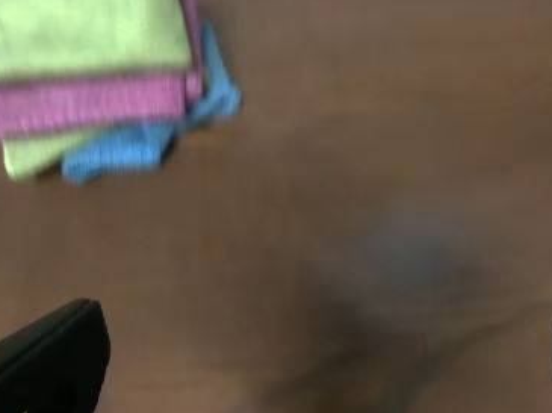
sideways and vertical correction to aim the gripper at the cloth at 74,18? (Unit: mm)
161 millimetres to the left; 7 millimetres up
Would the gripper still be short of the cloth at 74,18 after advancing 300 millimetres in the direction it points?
No
